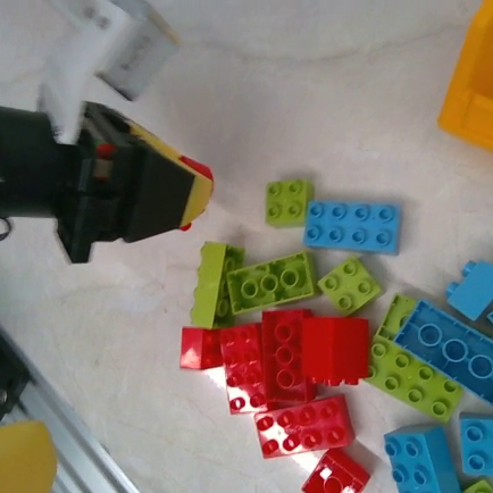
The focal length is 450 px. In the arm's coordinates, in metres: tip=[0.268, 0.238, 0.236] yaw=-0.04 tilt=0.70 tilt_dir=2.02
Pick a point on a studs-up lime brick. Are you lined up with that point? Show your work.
Studs-up lime brick: at (220, 258)
Spot straight below the gripper: (396, 372)
Error right in the picture ≈ -0.118 m
Error up in the picture ≈ 0.081 m
Picture right, in the arm's axes = (cos(yaw), sin(yaw)) = (cos(-0.04), sin(-0.04)) = (0.999, -0.040)
Picture up, in the arm's axes = (-sin(yaw), cos(yaw)) = (0.040, 0.999)
Move = error right × picture right + error up × picture up = -0.118 × (0.999, -0.040) + 0.081 × (0.040, 0.999) = (-0.115, 0.086) m
Goal = tip + move = (0.268, 0.238) + (-0.115, 0.086) = (0.153, 0.324) m
Length of the move = √((-0.115)² + 0.086²) = 0.144 m
Lined up (within 0.02 m)? 0.144 ≥ 0.02, so no
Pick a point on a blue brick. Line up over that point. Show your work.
Blue brick: at (456, 349)
Spot straight below the gripper: (396, 372)
Error right in the picture ≈ 0.037 m
Error up in the picture ≈ 0.015 m
Picture right, in the arm's axes = (cos(yaw), sin(yaw)) = (cos(-0.04), sin(-0.04)) = (0.999, -0.040)
Picture up, in the arm's axes = (-sin(yaw), cos(yaw)) = (0.040, 0.999)
Move = error right × picture right + error up × picture up = 0.037 × (0.999, -0.040) + 0.015 × (0.040, 0.999) = (0.038, 0.014) m
Goal = tip + move = (0.268, 0.238) + (0.038, 0.014) = (0.306, 0.252) m
Length of the move = √(0.038² + 0.014²) = 0.040 m
Lined up already (within 0.02 m)? 0.040 ≥ 0.02, so no
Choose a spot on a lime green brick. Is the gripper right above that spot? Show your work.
Lime green brick: at (286, 278)
Spot straight below the gripper: (396, 372)
Error right in the picture ≈ -0.072 m
Error up in the picture ≈ 0.065 m
Picture right, in the arm's axes = (cos(yaw), sin(yaw)) = (cos(-0.04), sin(-0.04)) = (0.999, -0.040)
Picture up, in the arm's axes = (-sin(yaw), cos(yaw)) = (0.040, 0.999)
Move = error right × picture right + error up × picture up = -0.072 × (0.999, -0.040) + 0.065 × (0.040, 0.999) = (-0.069, 0.068) m
Goal = tip + move = (0.268, 0.238) + (-0.069, 0.068) = (0.199, 0.306) m
Length of the move = √((-0.069)² + 0.068²) = 0.097 m
Lined up (within 0.02 m)? 0.097 ≥ 0.02, so no
